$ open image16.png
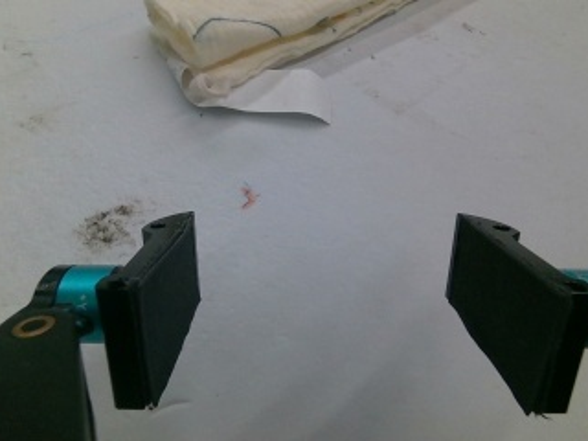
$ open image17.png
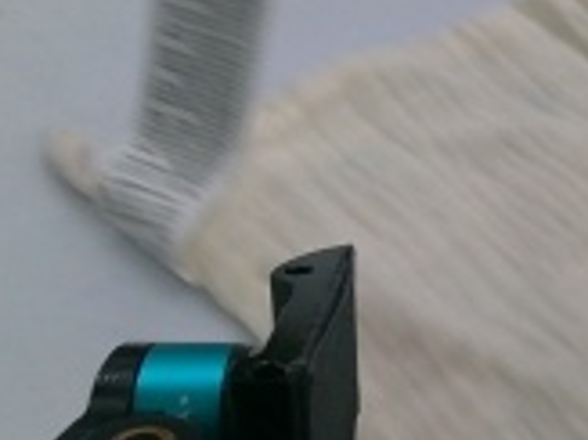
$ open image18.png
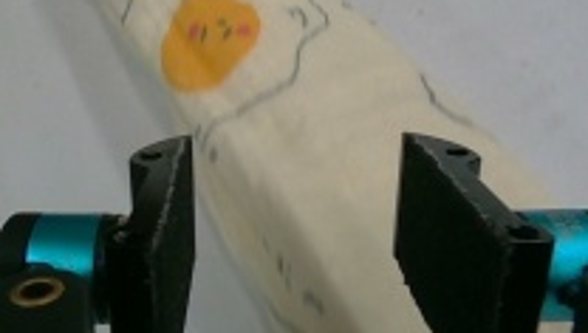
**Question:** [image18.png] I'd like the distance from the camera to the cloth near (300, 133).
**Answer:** 19.0 centimetres or so.

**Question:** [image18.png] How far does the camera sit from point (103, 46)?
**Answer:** 24.4 centimetres or so.

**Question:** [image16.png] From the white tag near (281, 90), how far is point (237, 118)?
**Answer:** Estimated: 2.6 centimetres.

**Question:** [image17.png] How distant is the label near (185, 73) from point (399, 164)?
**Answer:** roughly 5.9 centimetres

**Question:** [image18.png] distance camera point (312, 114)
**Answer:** 19.4 centimetres.

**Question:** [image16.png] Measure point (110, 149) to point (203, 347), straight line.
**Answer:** Best guess: 10.0 centimetres.

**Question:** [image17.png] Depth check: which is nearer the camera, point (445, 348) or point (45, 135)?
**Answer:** Point (445, 348), it seems.

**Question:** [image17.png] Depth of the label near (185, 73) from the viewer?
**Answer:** Roughly 19.8 centimetres.

